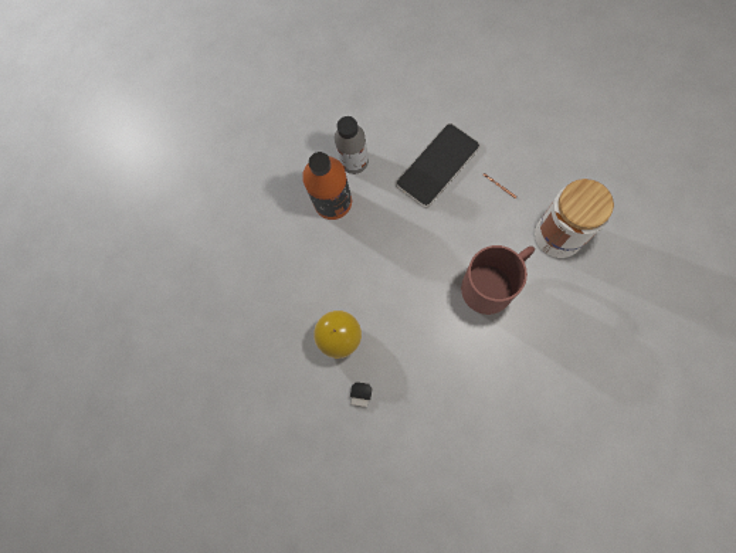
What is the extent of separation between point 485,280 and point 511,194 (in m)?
0.144

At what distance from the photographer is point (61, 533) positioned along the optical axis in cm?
79.2

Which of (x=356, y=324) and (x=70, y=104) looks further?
(x=70, y=104)

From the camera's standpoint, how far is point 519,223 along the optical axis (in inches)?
33.71

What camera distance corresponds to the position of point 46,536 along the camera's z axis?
0.792 m

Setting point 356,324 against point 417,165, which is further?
point 417,165

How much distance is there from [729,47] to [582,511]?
0.772 m

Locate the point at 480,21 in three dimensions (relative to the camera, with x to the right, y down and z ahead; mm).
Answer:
(195, -442, 948)

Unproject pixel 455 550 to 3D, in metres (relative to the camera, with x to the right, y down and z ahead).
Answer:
(0.119, 0.370, 0.752)

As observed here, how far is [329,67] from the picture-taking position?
0.947 meters

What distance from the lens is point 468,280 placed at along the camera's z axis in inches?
29.31

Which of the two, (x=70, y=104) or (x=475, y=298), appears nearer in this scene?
(x=475, y=298)

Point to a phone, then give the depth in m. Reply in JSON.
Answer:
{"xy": [437, 165], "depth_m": 0.880}

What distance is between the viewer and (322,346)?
2.552ft

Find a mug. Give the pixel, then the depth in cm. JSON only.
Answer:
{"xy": [495, 278], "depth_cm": 83.4}

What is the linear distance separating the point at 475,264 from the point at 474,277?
0.108ft

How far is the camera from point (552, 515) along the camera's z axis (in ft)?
2.476

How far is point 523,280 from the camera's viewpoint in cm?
73.5

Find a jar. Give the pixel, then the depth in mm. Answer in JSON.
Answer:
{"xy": [573, 217], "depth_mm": 706}

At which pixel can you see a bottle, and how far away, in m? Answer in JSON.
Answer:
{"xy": [350, 145], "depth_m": 0.808}

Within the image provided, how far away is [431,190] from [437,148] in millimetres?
74
